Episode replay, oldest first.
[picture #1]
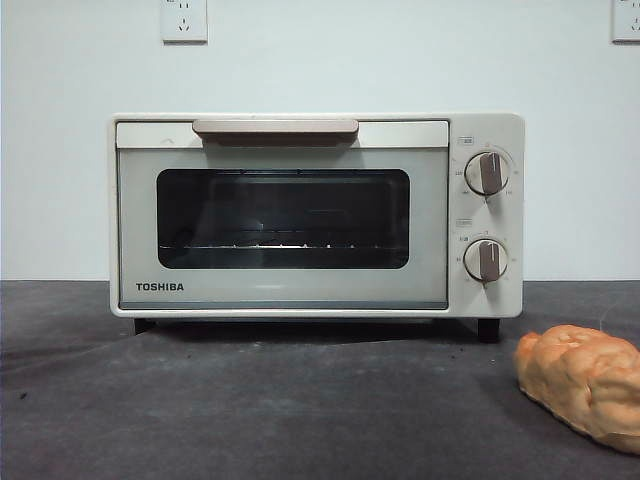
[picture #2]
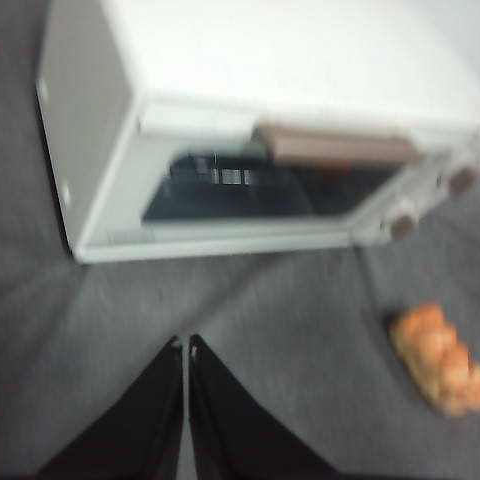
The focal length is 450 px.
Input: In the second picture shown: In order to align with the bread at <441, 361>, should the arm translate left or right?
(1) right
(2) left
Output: 1
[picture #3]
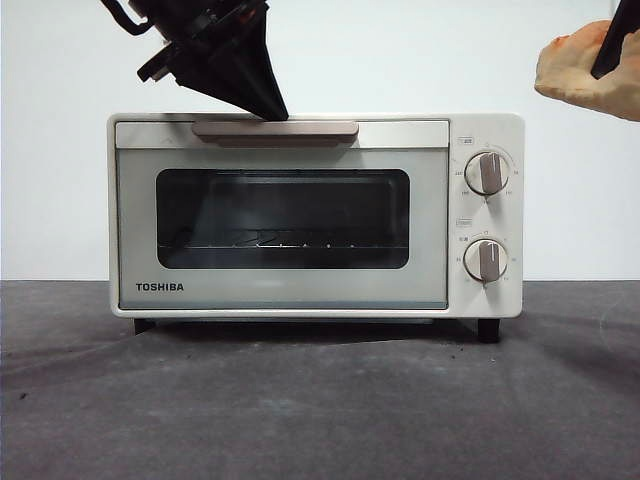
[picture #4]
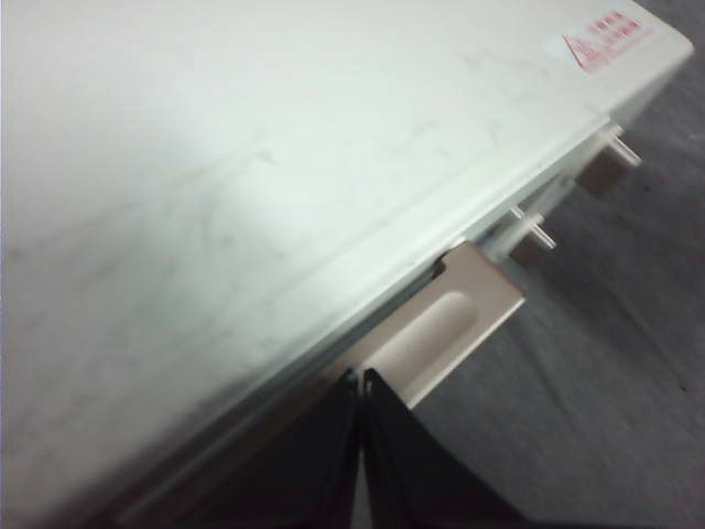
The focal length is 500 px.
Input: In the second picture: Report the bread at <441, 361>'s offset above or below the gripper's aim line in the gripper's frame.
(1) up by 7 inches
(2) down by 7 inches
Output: 2
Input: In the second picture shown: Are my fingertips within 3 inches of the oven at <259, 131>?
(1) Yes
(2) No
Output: 2
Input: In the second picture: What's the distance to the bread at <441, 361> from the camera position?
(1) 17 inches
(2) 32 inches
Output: 1
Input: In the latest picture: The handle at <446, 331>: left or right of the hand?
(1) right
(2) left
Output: 1
